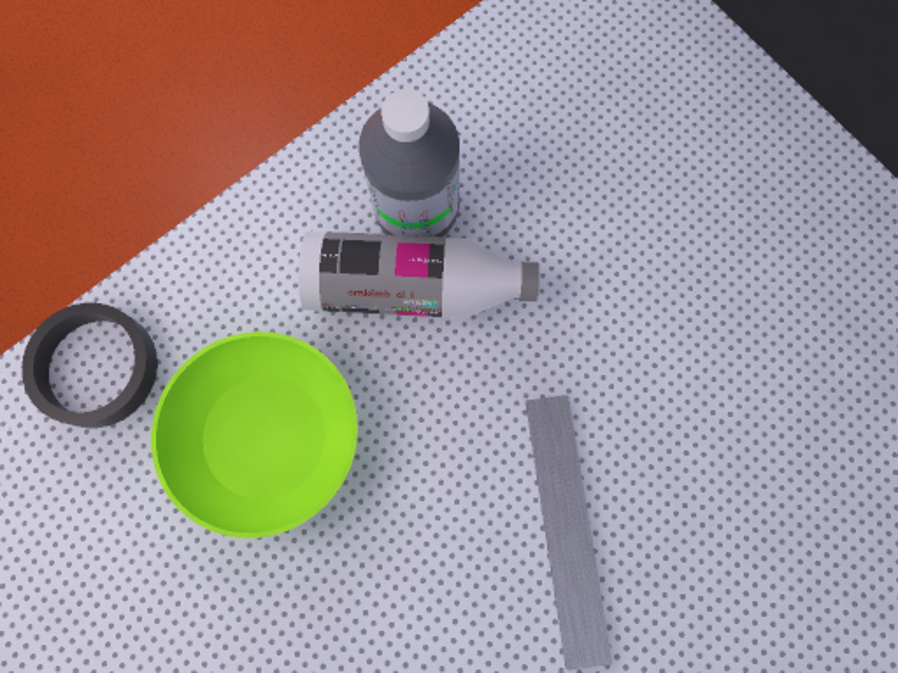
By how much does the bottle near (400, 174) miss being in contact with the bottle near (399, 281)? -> about 0.5 cm
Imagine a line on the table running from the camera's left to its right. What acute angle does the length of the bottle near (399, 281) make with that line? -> about 3 degrees
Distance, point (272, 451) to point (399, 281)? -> about 16.0 cm
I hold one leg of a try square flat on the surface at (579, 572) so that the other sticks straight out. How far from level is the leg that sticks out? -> about 90 degrees
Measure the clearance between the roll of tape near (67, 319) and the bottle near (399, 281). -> about 12.2 cm
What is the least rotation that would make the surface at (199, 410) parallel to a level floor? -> about 39 degrees
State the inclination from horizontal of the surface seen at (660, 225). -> about 0 degrees
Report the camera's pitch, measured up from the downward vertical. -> about 13 degrees
